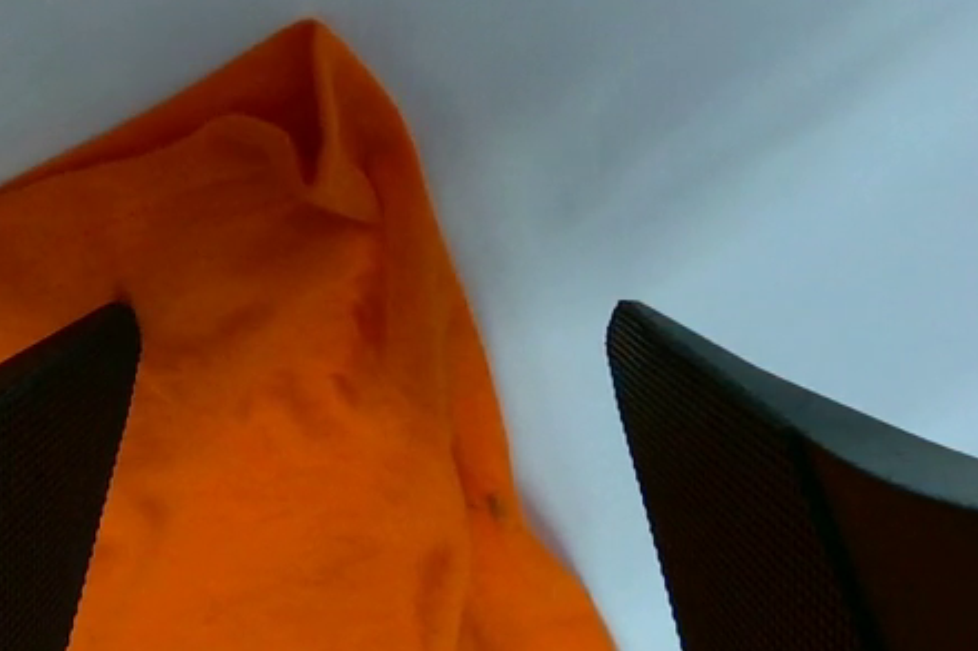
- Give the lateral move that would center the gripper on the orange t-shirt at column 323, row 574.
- Left by 1 cm.
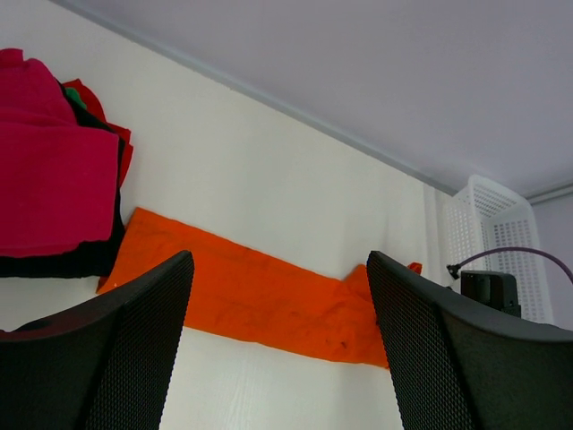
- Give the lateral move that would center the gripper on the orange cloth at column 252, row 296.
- Left by 5 cm.
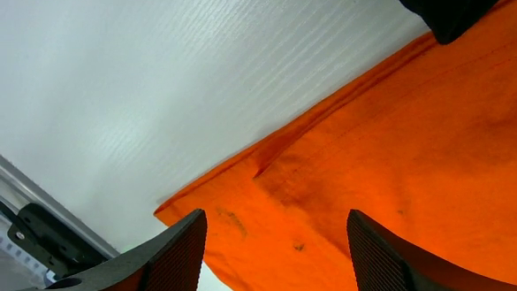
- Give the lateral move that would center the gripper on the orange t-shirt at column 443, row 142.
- Right by 8 cm.
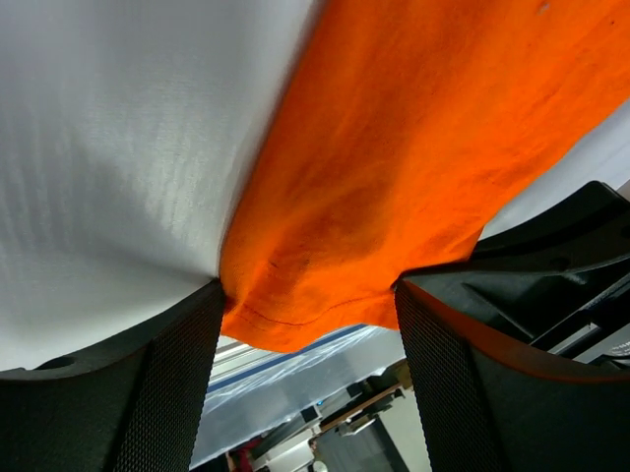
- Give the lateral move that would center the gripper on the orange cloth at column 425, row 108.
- Right by 3 cm.
